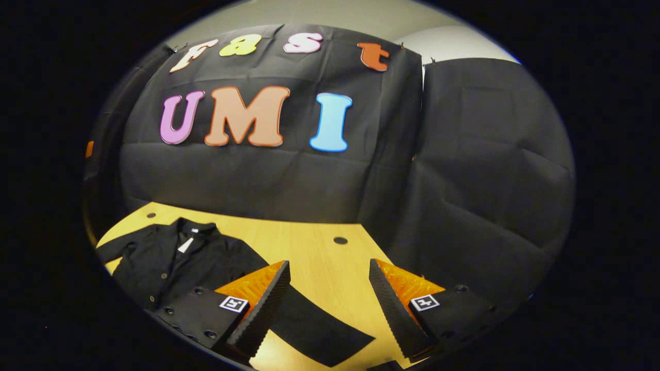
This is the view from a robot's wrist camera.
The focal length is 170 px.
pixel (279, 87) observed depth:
57.1 centimetres
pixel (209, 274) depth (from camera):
32.2 centimetres
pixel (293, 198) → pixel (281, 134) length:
33.6 centimetres
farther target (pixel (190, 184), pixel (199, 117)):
pixel (190, 184)
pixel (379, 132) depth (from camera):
76.2 centimetres
